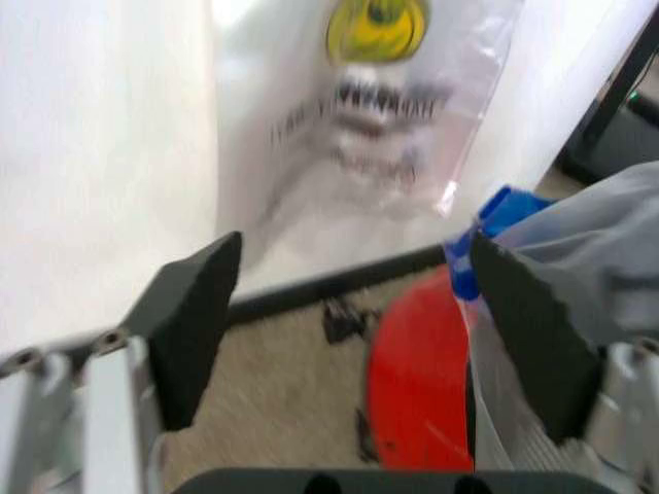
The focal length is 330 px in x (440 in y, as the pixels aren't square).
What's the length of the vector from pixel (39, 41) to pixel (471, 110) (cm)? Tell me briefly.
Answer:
Approximately 39.2 cm.
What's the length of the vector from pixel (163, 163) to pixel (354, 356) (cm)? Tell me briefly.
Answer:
Approximately 35.6 cm.
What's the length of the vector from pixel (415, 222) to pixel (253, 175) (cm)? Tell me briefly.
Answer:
Approximately 35.8 cm.
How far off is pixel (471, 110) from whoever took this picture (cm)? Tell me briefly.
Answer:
37.9 cm.
